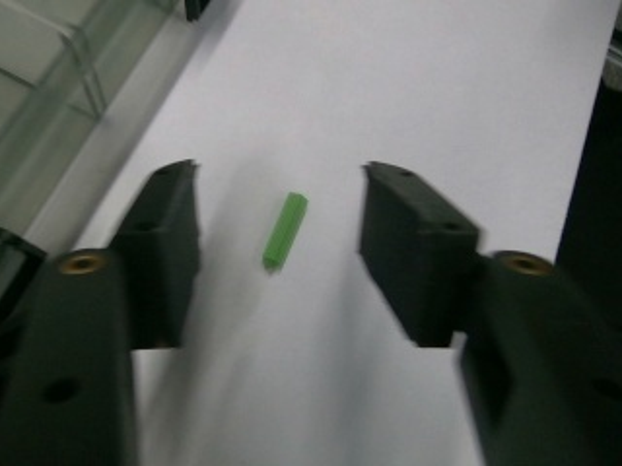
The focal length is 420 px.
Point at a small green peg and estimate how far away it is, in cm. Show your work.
Position in the image: (284, 230)
Opposite edges: (268, 271), (300, 194)
Size in the image = sqrt((300 - 268)^2 + (271 - 194)^2) = 83 px
Physical size ≈ 2.7 cm
Distance from the camera = focal length * physical size / size in the image = 420 * 2.7 / 83 = 13.7 cm
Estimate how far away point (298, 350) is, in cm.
13.0
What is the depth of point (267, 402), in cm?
12.5
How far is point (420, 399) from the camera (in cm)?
13.4
